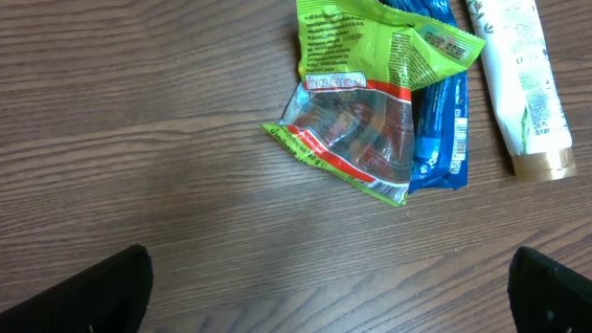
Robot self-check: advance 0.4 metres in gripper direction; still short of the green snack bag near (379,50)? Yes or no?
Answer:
No
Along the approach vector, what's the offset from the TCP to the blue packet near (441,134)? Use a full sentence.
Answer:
Along the tool axis, the blue packet near (441,134) sits beyond the tool tip by 0.185 metres.
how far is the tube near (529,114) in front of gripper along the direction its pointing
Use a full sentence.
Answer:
The fingertips would draw even with the tube near (529,114) after a forward move of 0.208 metres.
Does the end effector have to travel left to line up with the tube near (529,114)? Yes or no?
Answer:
No
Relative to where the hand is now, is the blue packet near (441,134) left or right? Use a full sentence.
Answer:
The lateral correction needed for the blue packet near (441,134) is to the right.
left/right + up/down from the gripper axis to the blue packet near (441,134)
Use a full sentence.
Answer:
To center the blue packet near (441,134) on the tool axis, the gripper moves 0.096 metres right and 0.043 metres down.
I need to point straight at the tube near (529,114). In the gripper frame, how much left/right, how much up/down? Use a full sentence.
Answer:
In the gripper's frame, pointing the fingers straight at the tube near (529,114) calls for a shift of 0.180 metres right and 0.034 metres down.
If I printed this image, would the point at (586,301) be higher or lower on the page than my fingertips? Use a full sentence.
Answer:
In the image, the point at (586,301) appears lower than the fingertips.
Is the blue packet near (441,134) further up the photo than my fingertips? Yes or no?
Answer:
Yes.
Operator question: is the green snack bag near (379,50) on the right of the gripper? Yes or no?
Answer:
Yes
